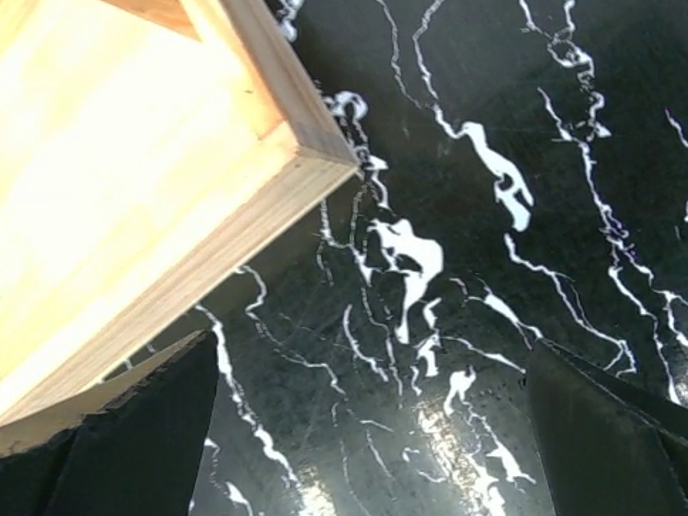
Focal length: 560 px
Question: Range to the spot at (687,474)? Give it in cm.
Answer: Approximately 6.9 centimeters.

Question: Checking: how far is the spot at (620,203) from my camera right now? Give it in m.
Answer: Close to 0.213 meters.

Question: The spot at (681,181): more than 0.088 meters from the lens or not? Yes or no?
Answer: yes

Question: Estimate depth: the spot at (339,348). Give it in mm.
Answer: The camera is 274 millimeters from the spot at (339,348).

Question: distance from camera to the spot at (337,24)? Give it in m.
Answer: Estimated at 0.271 meters.

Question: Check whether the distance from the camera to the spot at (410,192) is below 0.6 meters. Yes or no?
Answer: yes

